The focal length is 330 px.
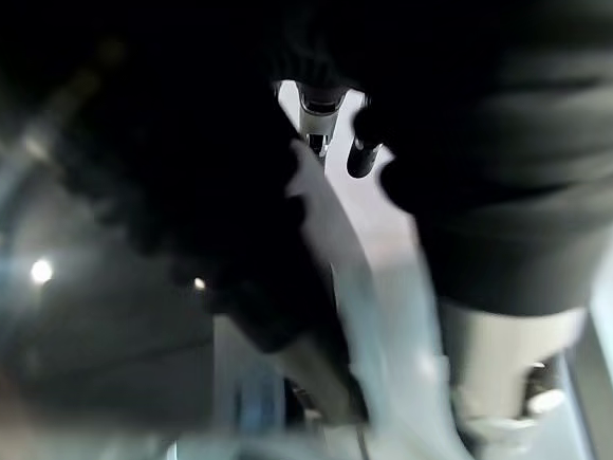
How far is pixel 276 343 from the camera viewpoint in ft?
0.25

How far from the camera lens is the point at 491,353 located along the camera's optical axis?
0.210 ft

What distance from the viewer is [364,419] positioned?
9.6 cm

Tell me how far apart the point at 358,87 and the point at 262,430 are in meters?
0.14

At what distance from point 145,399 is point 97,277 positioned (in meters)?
0.05

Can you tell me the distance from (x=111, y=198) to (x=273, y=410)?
113 mm

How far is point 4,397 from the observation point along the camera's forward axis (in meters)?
0.13

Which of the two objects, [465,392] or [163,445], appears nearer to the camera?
[465,392]

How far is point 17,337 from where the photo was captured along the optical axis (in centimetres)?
12.2

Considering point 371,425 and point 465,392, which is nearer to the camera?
point 465,392

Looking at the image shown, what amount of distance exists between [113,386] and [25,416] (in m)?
0.05

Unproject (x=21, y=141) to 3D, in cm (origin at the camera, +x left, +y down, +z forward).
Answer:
(5.6, -1.7, 6.5)

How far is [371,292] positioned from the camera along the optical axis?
10.2cm

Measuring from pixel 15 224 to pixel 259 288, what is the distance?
0.10m

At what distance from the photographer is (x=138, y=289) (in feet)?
0.41

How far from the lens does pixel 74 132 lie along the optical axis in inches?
2.57

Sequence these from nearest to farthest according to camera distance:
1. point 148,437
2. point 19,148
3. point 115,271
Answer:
1. point 19,148
2. point 115,271
3. point 148,437

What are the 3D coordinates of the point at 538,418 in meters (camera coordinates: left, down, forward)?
(-0.048, 0.039, 0.067)

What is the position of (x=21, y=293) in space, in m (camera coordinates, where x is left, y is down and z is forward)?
(0.105, 0.024, 0.121)

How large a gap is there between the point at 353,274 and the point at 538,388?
0.156 feet

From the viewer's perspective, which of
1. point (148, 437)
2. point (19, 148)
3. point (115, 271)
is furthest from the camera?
point (148, 437)

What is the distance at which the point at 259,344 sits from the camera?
0.08 m

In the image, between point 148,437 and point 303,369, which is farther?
point 148,437
